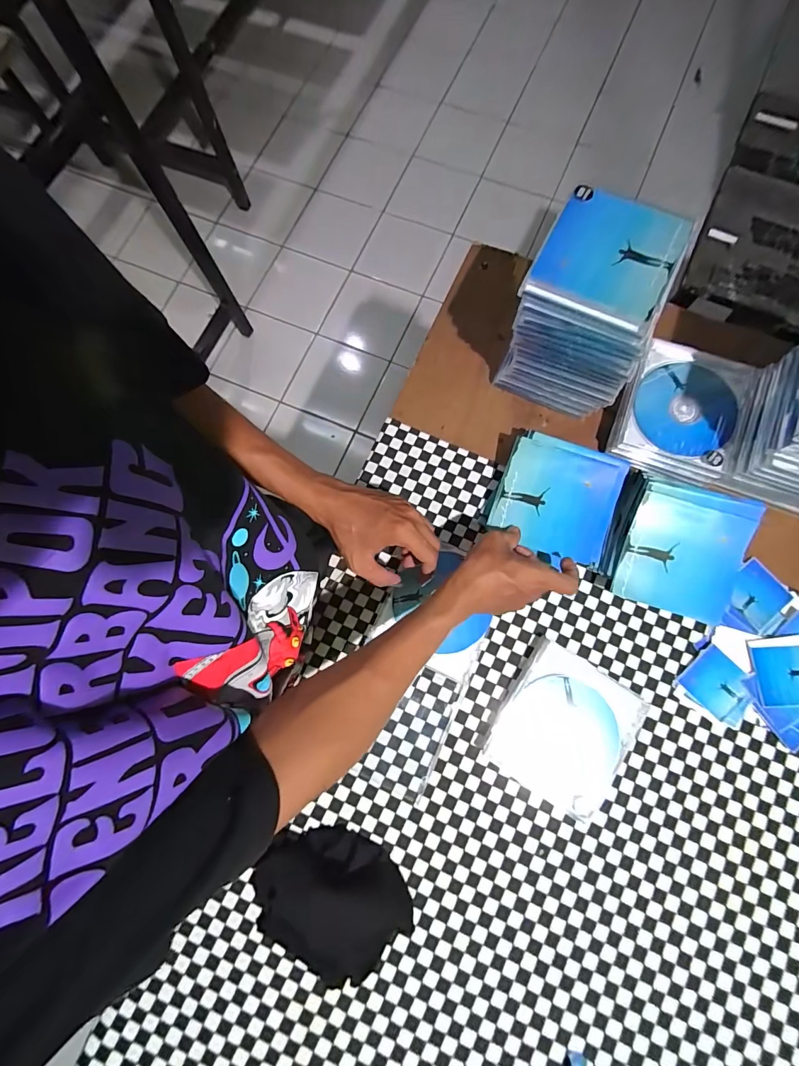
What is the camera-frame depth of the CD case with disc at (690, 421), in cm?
46.1
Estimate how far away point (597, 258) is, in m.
0.366
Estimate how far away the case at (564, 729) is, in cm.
42.6
